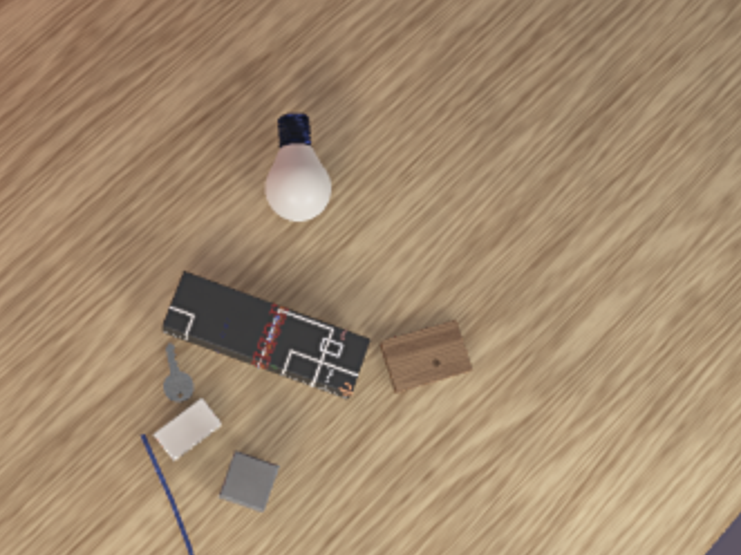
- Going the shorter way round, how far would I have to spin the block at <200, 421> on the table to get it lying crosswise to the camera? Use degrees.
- approx. 39 deg
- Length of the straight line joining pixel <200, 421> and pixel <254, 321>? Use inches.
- approx. 3 in
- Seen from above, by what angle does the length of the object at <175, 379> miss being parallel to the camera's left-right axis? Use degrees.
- approx. 67 deg
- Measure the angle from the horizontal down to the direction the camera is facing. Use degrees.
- approx. 74 deg
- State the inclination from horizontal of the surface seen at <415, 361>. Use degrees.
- approx. 0 deg
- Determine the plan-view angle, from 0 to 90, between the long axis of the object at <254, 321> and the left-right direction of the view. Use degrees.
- approx. 19 deg
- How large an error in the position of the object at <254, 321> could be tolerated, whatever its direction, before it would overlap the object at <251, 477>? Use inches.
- approx. 3 in
